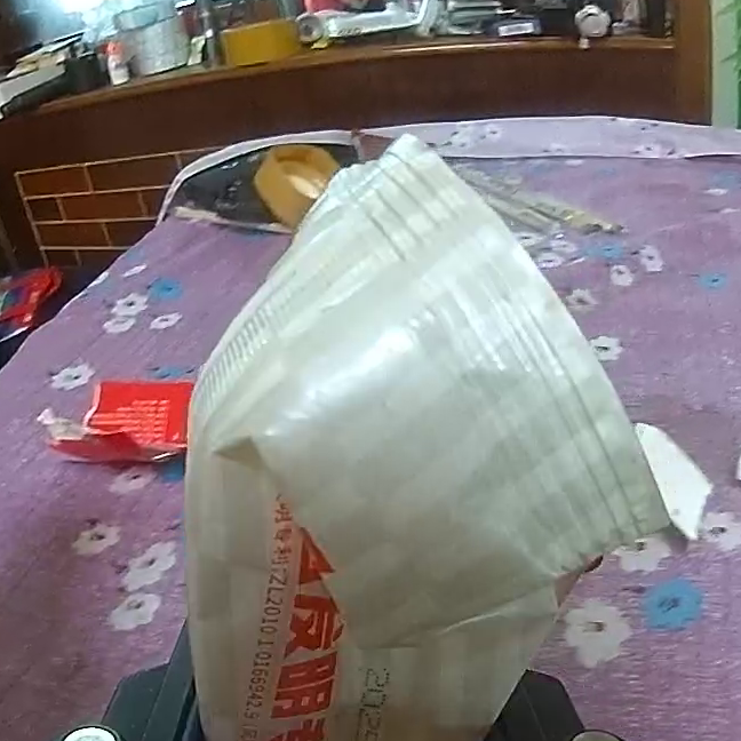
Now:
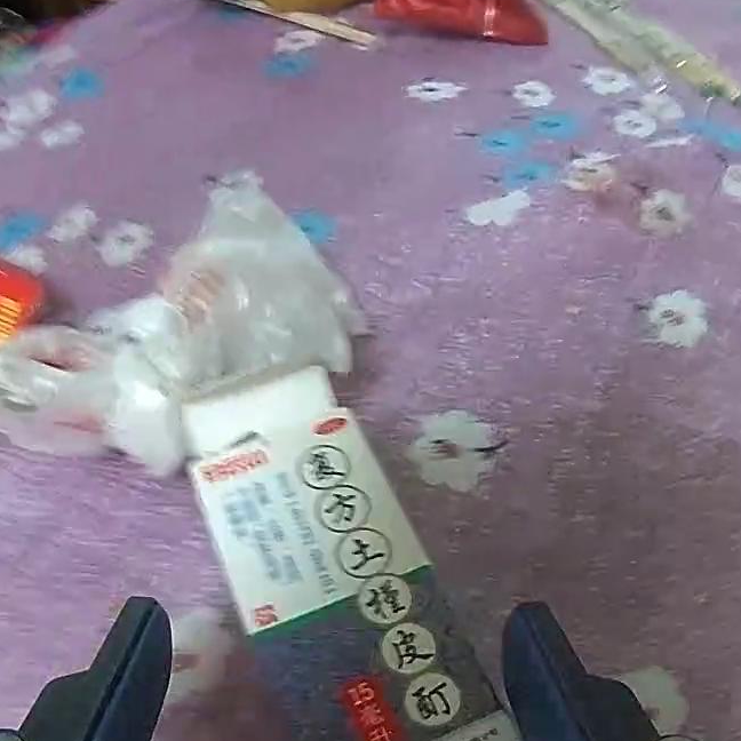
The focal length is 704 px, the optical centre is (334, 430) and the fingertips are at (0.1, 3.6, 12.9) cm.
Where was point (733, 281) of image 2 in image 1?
[628, 325]
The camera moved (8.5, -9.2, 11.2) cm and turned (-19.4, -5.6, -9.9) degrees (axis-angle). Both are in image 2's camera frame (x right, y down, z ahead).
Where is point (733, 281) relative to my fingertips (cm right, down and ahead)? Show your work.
Match in image 1: (628, 325)
Lens distortion: too large to triangulate
Estimated depth ≈ 19.7 cm
Right of the camera ≈ 12.9 cm
Down from the camera ≈ -4.8 cm
From the fingertips = (right, down, depth) - fingertips = (12.9, -4.8, 19.7) - (0.1, 3.6, 12.9) = (12.8, -8.4, 6.8) cm
If I closed now, would that point be between the fingertips? no
